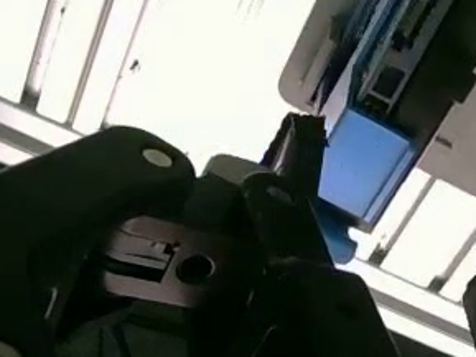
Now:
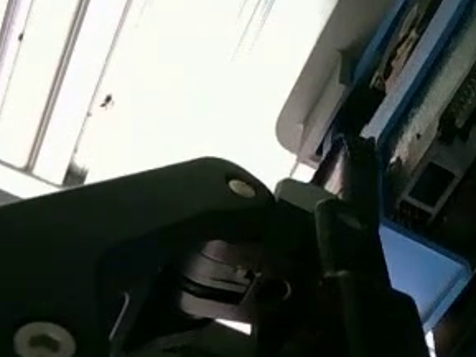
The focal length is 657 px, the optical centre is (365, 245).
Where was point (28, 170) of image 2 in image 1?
[68, 125]
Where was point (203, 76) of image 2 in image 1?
[216, 41]
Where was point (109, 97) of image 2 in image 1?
[136, 62]
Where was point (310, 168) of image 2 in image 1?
hidden
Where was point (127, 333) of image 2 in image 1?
on the gripper
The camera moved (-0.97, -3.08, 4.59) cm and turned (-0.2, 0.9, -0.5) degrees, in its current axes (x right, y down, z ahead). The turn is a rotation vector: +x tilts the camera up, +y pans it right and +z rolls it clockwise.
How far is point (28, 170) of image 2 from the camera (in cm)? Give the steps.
Match in image 1: (68, 125)
Lens distortion: small
With the camera's turn undone = (68, 125) rotated by (0.2, -0.9, 0.5) degrees = (56, 119)
Parallax in y = 119 - 170 = -51 px
Pixels from centre = 119 - 245 = -126 px
Depth = (focal length * move down - pixels from centre * move ahead) / parallax = (657 * (-3.08) - (-126) * 4.59) / (-51) = (-2023.56 - (-578.34)) / (-51) = -1445.22 / (-51) = 28.3 cm
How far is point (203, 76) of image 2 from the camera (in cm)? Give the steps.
Match in image 1: (216, 41)
Lens distortion: small
With the camera's turn undone = (216, 41) rotated by (0.2, -0.9, 0.5) degrees = (207, 36)
Parallax in y = 36 - 76 = -40 px
Pixels from centre = 36 - 245 = -209 px
Depth = (focal length * move down - pixels from centre * move ahead) / parallax = (657 * (-3.08) - (-209) * 4.59) / (-40) = (-2023.56 - (-959.31)) / (-40) = -1064.25 / (-40) = 26.6 cm
